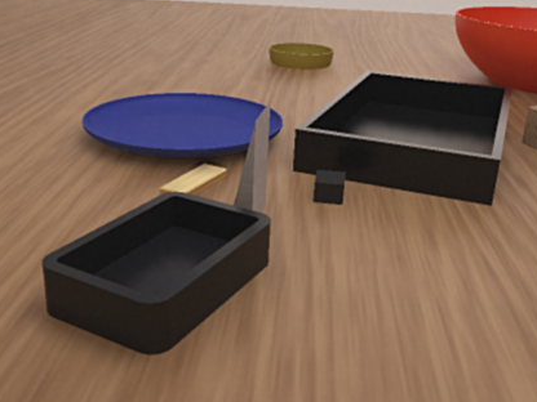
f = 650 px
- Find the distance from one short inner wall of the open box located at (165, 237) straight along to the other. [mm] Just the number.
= 90
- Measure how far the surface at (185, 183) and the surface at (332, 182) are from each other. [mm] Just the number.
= 96
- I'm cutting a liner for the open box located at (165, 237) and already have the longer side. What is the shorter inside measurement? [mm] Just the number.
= 56
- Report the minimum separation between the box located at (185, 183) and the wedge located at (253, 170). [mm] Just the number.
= 31
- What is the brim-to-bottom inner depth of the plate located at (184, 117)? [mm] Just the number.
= 13
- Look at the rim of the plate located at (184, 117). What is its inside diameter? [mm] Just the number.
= 159
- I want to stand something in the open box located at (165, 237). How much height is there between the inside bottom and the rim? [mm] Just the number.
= 19
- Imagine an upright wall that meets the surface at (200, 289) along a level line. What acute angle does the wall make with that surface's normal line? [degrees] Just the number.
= 90
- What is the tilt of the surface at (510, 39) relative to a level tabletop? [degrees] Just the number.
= 80
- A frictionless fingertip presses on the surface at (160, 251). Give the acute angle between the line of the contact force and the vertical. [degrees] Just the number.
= 0
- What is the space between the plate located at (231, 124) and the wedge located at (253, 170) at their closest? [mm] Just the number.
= 66
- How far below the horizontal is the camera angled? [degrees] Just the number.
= 23
